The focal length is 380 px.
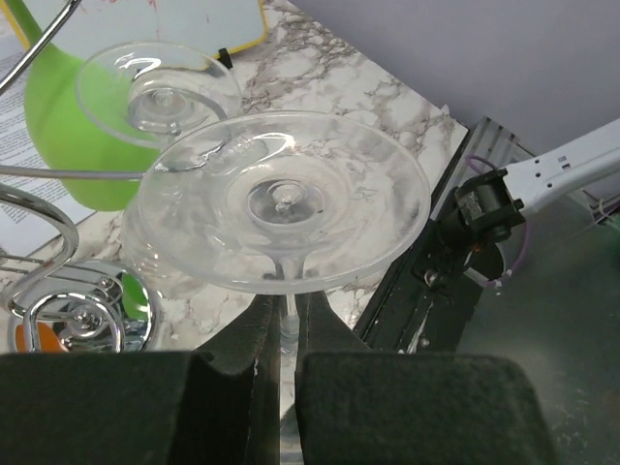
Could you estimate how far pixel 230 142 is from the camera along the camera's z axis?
10.5 cm

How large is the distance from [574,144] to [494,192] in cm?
10.1

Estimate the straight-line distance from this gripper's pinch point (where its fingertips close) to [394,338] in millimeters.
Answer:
404

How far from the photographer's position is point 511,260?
2.066ft

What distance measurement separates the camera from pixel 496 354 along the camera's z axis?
1.789 ft

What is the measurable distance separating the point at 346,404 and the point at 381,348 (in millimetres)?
502

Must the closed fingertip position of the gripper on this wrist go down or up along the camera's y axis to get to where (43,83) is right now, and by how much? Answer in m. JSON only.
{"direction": "up", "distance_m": 0.110}

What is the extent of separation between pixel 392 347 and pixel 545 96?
530 mm

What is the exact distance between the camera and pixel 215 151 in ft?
0.338

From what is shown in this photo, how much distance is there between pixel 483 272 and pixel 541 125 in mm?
333

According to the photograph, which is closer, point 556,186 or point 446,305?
point 556,186

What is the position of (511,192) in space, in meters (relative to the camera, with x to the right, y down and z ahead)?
(0.252, -0.057, 0.477)

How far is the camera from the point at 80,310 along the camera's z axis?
1.323 feet

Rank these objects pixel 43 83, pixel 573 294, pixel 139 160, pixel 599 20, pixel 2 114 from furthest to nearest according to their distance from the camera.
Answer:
pixel 573 294 > pixel 599 20 > pixel 2 114 > pixel 139 160 > pixel 43 83

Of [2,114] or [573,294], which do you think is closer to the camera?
[2,114]

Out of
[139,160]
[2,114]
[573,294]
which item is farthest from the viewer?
[573,294]

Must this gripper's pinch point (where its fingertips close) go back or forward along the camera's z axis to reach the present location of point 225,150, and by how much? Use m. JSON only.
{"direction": "back", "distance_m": 0.045}

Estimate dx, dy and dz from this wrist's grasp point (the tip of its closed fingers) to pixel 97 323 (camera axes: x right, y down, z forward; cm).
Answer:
(-22.6, 7.4, 25.7)

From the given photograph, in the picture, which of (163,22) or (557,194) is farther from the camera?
(163,22)

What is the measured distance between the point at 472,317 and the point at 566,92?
0.430 m

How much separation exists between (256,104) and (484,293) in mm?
473

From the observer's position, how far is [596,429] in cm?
53.8

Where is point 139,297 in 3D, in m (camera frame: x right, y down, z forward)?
(-0.202, 0.071, 0.440)

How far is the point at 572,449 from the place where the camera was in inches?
20.27

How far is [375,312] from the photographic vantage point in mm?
525

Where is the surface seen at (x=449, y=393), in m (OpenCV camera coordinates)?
(0.011, 0.013, 0.031)

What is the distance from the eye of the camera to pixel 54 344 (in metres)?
0.388
